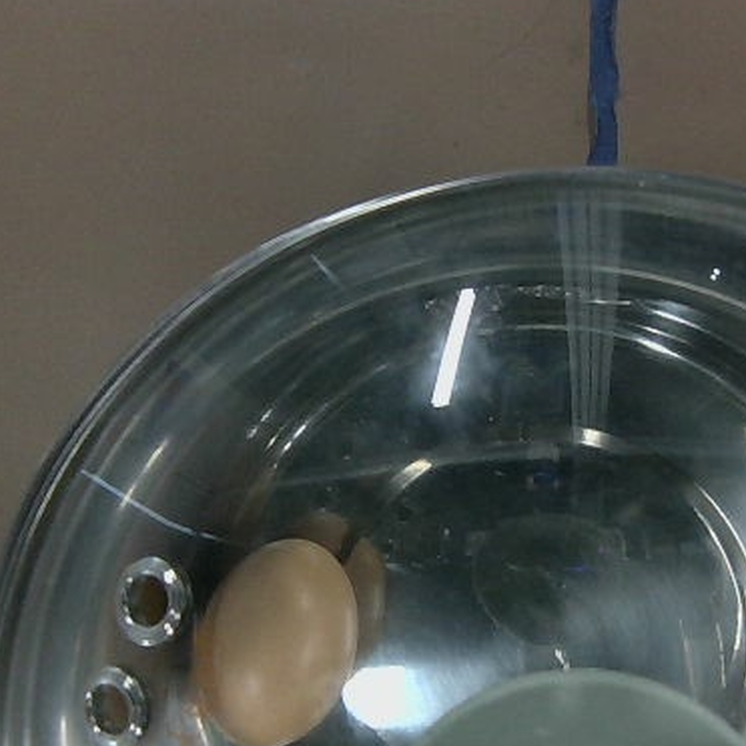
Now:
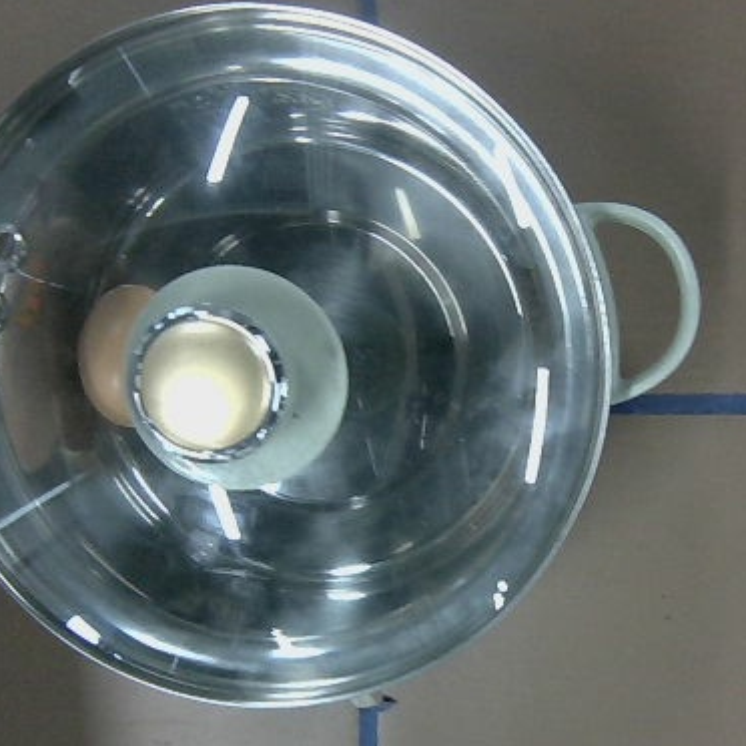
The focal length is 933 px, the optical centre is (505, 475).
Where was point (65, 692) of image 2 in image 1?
out of view
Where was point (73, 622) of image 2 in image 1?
out of view
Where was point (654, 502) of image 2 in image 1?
out of view
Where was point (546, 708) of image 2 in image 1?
out of view
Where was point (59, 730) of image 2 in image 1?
out of view
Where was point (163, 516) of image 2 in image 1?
out of view
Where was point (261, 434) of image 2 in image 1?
out of view
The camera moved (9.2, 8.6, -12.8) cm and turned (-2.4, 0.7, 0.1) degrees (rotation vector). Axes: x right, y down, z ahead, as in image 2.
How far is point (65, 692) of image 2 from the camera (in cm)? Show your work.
Match in image 1: out of view, so can't triangulate
Depth by eye: about 48.6 cm
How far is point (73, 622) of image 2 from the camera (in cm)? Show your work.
Match in image 1: out of view, so can't triangulate
Depth by eye: about 34.4 cm
